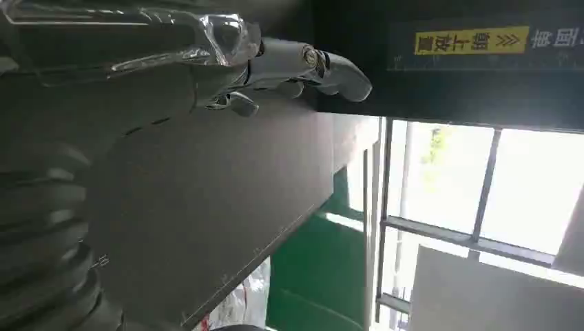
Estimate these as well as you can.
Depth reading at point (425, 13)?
0.284 metres

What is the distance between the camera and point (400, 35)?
0.303 metres

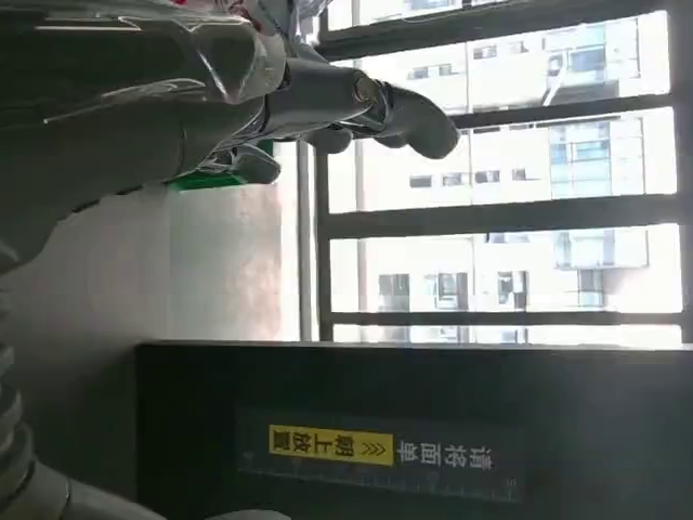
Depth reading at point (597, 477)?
0.279 metres

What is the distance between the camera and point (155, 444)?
0.365 metres

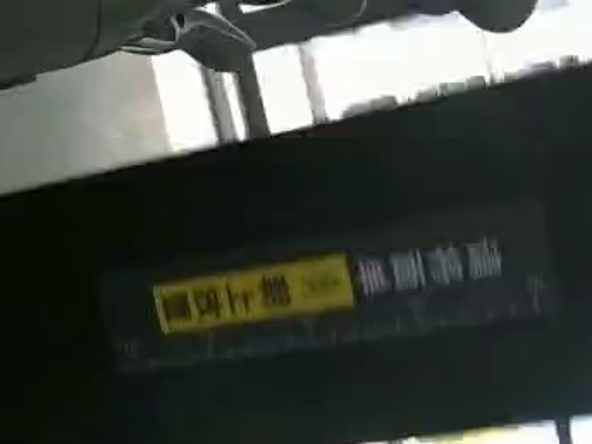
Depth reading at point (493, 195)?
0.291 metres

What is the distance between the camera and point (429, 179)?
0.298 metres

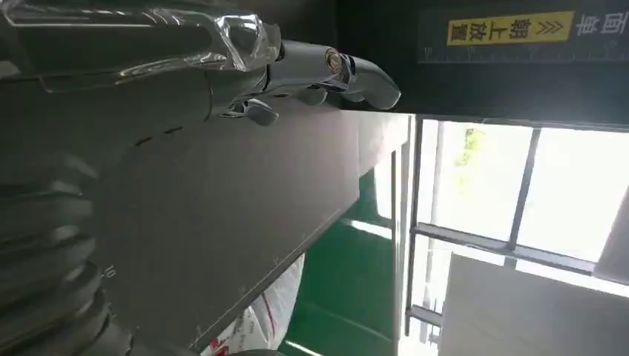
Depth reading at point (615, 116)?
0.249 metres

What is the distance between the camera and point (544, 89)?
0.266 metres

